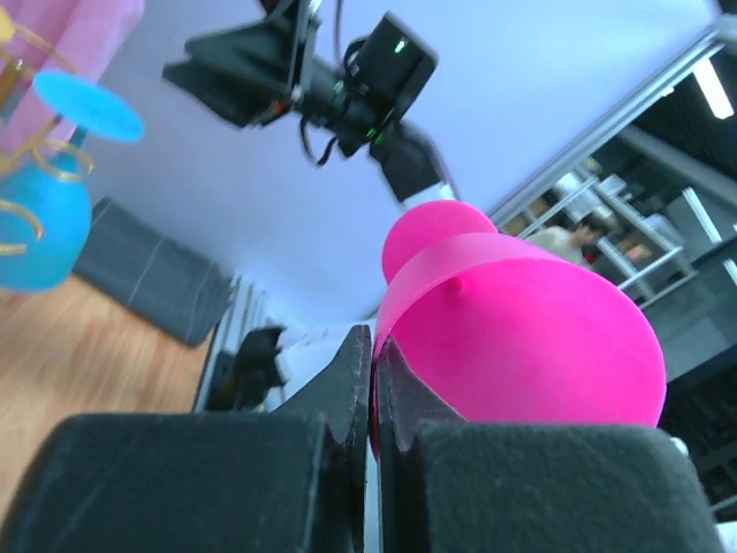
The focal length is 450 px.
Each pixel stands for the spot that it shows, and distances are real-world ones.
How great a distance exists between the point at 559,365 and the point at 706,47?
83.8 centimetres

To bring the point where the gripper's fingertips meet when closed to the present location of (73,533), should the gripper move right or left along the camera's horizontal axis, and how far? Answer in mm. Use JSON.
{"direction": "left", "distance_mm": 19}

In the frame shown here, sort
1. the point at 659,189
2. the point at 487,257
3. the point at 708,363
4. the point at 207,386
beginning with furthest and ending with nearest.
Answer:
the point at 659,189 → the point at 708,363 → the point at 207,386 → the point at 487,257

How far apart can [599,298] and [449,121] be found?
0.690 m

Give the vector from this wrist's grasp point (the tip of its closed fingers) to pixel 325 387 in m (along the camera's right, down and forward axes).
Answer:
(-0.010, 0.003, -0.057)

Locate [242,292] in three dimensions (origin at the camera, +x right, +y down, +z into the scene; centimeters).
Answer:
(-26.6, 2.3, 90.0)

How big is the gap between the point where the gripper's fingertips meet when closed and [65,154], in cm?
28.4

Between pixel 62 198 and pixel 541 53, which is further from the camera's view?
pixel 541 53

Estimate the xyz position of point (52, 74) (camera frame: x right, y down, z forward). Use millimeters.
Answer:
(-239, -153, 329)

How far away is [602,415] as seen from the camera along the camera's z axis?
147 mm

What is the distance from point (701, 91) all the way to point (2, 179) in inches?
171.02

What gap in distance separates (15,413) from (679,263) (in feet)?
14.909

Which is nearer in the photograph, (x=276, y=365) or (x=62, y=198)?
(x=62, y=198)

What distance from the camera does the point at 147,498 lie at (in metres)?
0.030

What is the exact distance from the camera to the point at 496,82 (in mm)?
742

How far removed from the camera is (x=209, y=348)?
738 mm

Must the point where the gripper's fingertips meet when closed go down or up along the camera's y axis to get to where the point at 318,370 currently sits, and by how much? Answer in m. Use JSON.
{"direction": "down", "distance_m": 0.104}

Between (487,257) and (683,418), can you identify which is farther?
(683,418)

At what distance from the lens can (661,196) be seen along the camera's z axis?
4.021 metres

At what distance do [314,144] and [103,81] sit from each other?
1.095 feet

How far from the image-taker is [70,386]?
536 millimetres

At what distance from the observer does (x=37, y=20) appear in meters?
0.470

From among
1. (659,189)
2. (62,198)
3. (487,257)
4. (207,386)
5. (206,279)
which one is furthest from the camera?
(659,189)

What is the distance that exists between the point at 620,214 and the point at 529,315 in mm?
4559

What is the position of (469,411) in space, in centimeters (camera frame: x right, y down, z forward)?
(3.4, 4.8, 16.4)

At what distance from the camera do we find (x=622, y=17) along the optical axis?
70.2 centimetres

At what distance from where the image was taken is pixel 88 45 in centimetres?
48.4
